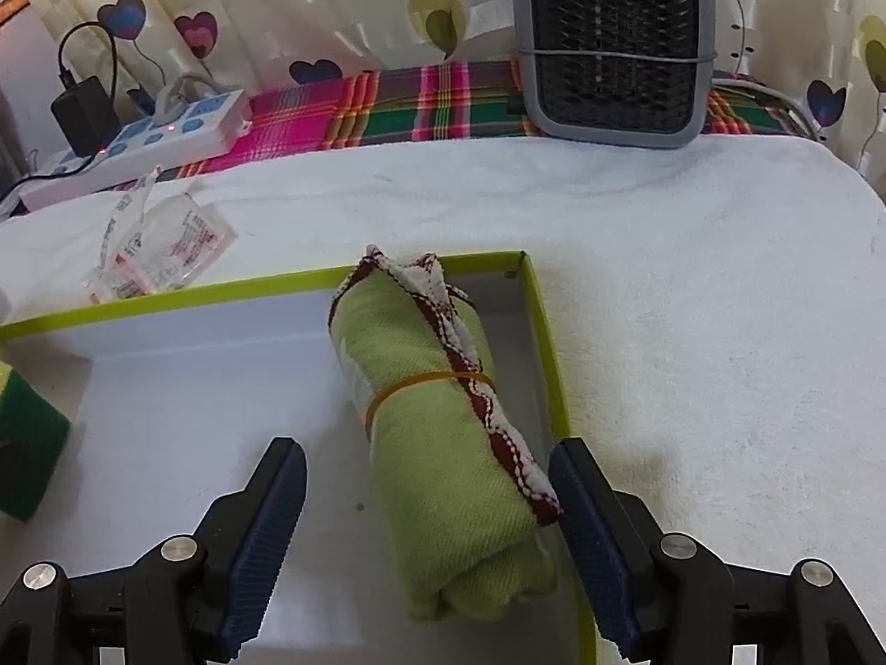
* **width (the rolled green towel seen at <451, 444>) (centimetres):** 4
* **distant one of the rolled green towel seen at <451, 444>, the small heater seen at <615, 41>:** small heater
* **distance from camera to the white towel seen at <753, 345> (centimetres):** 17
